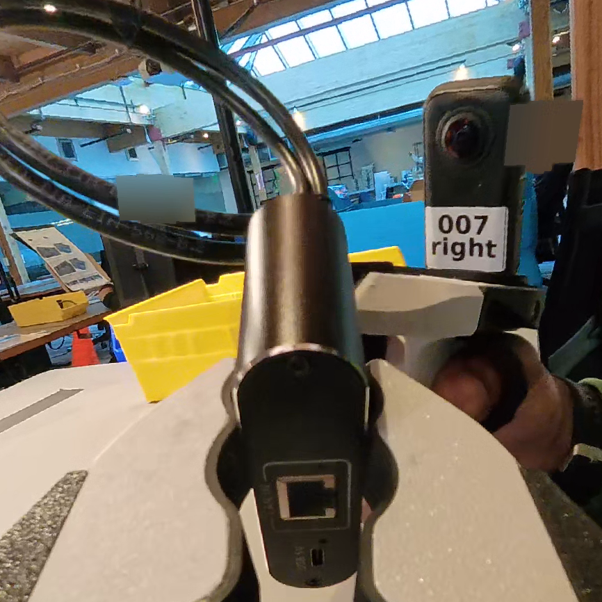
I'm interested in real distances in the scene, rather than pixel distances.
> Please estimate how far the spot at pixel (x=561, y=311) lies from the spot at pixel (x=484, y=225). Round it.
Around 42 inches
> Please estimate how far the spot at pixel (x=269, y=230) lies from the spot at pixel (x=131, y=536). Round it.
Around 3 inches
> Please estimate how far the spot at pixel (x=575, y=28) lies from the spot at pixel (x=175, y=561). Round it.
Around 71 inches
